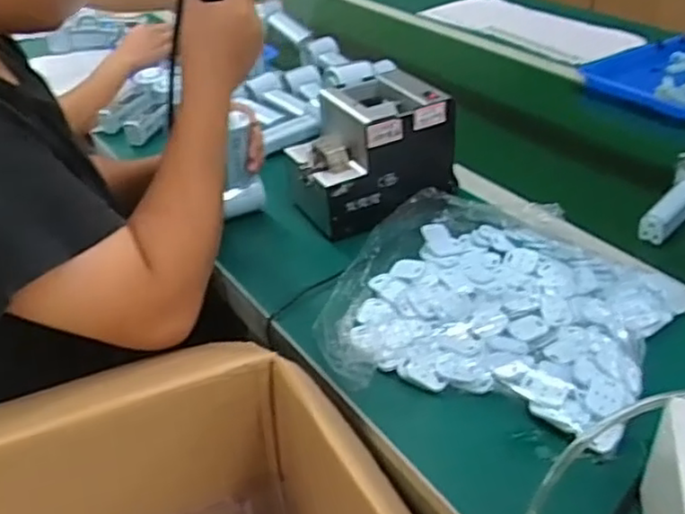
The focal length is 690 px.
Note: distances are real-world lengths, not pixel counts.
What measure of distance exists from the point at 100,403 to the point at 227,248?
391mm

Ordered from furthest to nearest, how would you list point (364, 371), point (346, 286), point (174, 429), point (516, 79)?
point (516, 79), point (346, 286), point (364, 371), point (174, 429)

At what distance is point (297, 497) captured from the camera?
0.568m

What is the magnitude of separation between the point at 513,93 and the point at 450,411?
1025 millimetres

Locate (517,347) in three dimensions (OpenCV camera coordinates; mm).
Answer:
(171, 88, 664)

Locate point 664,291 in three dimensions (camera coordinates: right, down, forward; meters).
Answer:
(0.339, 0.036, 0.712)

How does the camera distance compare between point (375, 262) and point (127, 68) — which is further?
point (127, 68)

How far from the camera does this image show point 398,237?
2.695ft

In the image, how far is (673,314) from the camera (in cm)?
69.2

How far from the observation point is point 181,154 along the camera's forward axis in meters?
0.642

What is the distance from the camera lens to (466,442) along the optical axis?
61.5cm

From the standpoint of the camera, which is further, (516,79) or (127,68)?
(516,79)

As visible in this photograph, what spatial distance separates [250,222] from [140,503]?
46.5cm

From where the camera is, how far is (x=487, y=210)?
842 millimetres

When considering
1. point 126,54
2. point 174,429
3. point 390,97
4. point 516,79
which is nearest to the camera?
point 174,429

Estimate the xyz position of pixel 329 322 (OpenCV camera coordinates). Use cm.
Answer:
(-1.4, 6.6, 69.9)

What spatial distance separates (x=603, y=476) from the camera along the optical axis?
557 millimetres

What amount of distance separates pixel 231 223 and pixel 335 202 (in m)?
0.188

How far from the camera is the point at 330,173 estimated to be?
0.836 metres

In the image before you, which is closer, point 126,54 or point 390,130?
point 390,130

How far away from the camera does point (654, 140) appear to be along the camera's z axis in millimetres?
1230

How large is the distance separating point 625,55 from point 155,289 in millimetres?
1155
